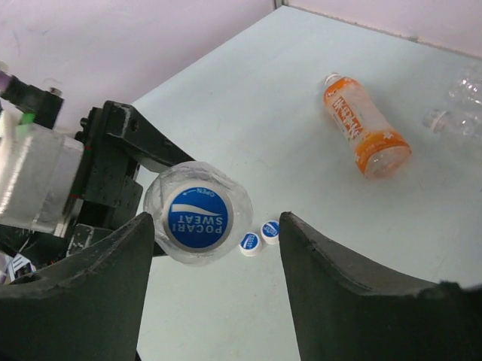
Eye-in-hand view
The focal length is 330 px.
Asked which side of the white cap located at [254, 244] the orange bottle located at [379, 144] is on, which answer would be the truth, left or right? Right
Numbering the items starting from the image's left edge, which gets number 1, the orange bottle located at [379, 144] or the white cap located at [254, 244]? The white cap
